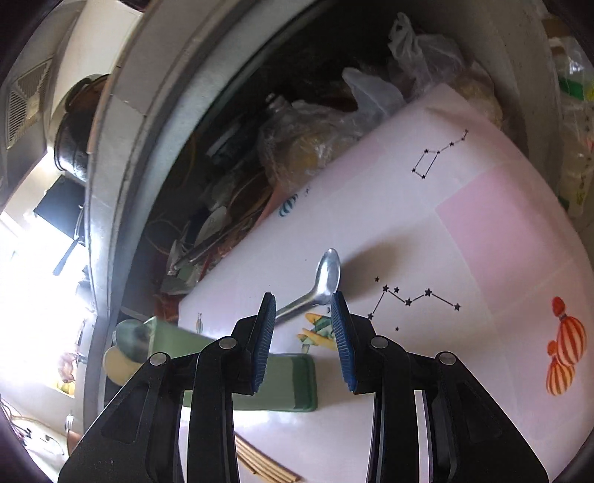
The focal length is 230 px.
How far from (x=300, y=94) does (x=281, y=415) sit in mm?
699

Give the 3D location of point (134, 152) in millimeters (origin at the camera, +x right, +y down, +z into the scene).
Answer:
(-194, -105, 193)

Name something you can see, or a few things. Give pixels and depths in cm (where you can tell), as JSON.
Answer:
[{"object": "metal spoon", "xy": [326, 278]}, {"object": "holder", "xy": [290, 379], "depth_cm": 16.5}]

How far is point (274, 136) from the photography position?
36.2 cm

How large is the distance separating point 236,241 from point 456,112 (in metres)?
0.481

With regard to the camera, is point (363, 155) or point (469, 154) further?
point (363, 155)

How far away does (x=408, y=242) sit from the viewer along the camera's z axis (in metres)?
0.177

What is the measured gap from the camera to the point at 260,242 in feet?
1.166

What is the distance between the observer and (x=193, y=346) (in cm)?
12.3

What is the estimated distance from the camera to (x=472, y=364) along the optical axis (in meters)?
0.101

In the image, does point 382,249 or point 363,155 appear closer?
point 382,249

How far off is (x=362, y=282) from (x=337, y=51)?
2.025 ft

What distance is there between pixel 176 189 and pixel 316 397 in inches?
36.34

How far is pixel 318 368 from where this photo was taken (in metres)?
0.188

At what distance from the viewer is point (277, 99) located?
0.554 m

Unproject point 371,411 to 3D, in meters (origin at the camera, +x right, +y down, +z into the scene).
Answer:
(0.052, 0.128, 0.134)

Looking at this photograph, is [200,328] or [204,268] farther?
[204,268]

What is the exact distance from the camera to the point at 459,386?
1.95 inches
